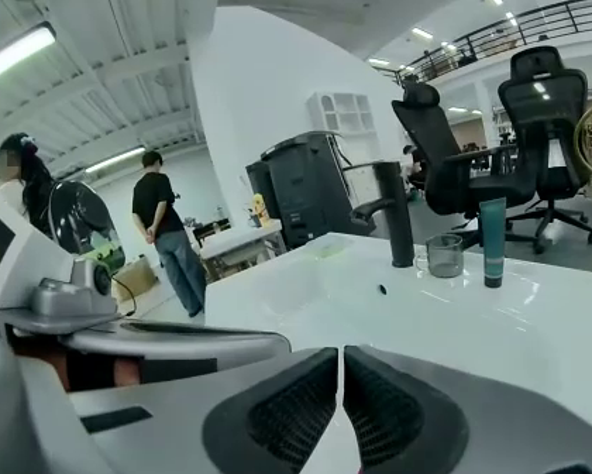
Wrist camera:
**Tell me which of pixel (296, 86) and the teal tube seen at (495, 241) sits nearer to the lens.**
the teal tube seen at (495, 241)

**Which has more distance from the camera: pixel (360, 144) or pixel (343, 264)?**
pixel (360, 144)

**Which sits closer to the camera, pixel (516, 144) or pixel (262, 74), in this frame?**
pixel (516, 144)

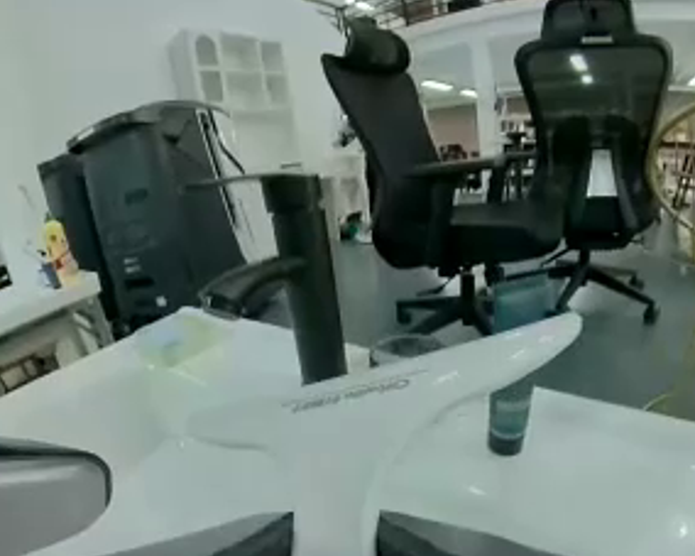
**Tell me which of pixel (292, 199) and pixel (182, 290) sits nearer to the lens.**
pixel (292, 199)

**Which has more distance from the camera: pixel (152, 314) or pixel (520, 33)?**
pixel (520, 33)

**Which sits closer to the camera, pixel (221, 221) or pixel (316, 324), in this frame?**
pixel (316, 324)

